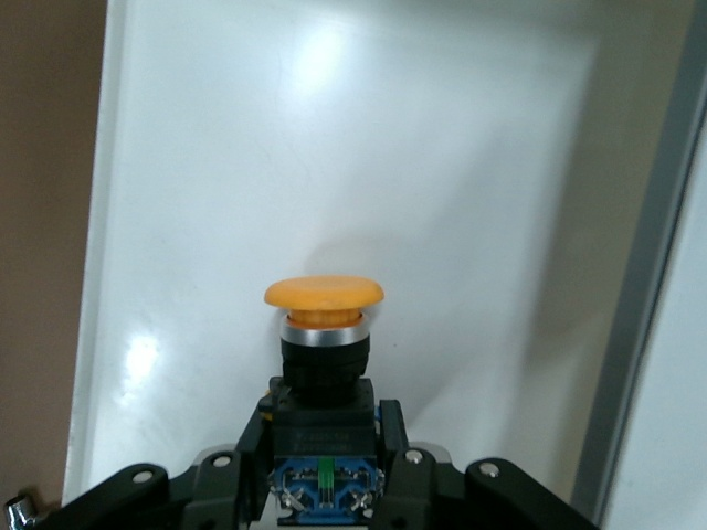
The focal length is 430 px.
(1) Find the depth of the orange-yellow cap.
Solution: About 14.1 cm.
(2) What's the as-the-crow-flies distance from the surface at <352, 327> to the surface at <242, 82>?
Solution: About 12.0 cm.
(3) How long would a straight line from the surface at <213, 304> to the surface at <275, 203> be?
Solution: About 5.7 cm.
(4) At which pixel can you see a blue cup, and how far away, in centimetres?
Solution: The camera can't see the blue cup from here.
